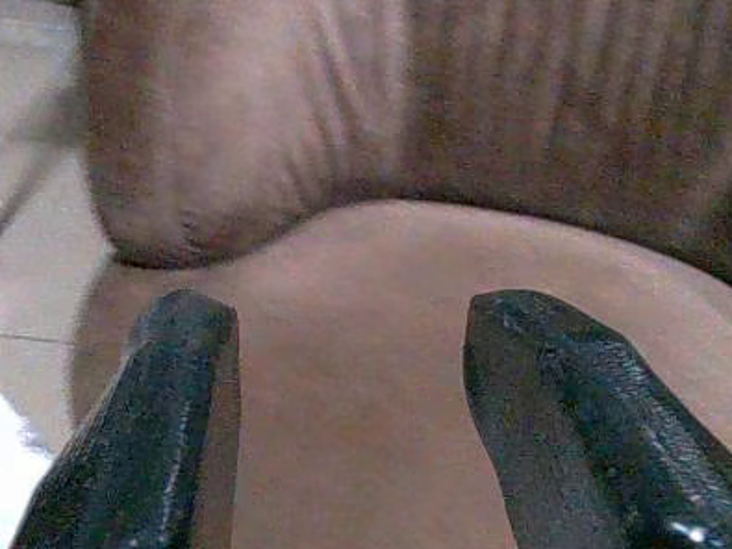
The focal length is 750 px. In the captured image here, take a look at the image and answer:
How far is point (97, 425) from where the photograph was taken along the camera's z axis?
0.219ft

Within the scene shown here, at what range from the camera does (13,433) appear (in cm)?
53.6

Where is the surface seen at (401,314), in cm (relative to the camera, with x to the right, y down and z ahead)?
(2.8, 3.3, 63.0)

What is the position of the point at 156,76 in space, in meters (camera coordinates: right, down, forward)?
(-0.162, -0.152, 0.561)

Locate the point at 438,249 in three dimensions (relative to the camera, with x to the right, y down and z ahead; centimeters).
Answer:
(6.7, -2.4, 72.7)

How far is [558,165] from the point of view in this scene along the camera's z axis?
77.9 centimetres

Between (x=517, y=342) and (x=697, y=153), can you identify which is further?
(x=697, y=153)

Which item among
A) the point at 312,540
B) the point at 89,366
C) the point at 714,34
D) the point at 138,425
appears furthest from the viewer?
the point at 714,34

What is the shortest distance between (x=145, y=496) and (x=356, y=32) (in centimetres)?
67.7

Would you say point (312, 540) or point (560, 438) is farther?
point (312, 540)

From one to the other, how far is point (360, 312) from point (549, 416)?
550 millimetres

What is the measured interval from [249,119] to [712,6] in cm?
43.8

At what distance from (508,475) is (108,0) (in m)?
0.57

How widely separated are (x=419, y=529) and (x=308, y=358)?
15.3 centimetres

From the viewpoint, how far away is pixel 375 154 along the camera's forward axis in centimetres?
76.3

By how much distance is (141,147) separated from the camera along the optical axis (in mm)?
573

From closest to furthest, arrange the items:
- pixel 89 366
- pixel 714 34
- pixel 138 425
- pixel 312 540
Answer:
pixel 138 425 → pixel 312 540 → pixel 89 366 → pixel 714 34

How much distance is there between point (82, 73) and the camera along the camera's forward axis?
567mm

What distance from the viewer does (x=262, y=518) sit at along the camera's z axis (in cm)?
48.6

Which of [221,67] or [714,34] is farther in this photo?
[714,34]

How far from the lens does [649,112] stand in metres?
0.74

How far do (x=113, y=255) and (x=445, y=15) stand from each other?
1.268 feet

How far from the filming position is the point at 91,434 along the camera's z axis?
6.6cm
